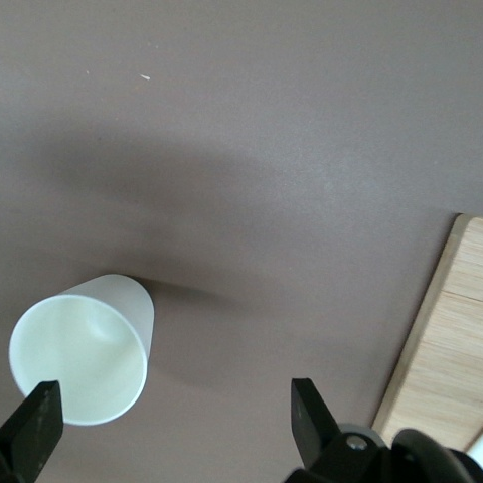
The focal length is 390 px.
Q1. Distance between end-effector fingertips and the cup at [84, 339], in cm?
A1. About 13.5 centimeters from the cup at [84, 339].

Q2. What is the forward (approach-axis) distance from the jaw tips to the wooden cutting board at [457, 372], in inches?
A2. 3.7 inches along the approach axis.

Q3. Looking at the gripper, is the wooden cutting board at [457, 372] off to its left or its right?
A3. Easy: right.

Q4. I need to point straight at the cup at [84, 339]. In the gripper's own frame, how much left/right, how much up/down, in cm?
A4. To line the gripper up with the cup at [84, 339] in its own frame, it should move 7.2 centimeters to the left and 2.2 centimeters down.

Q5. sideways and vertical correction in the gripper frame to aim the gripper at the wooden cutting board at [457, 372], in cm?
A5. Shift 18.7 centimeters to the right and 4.0 centimeters down.

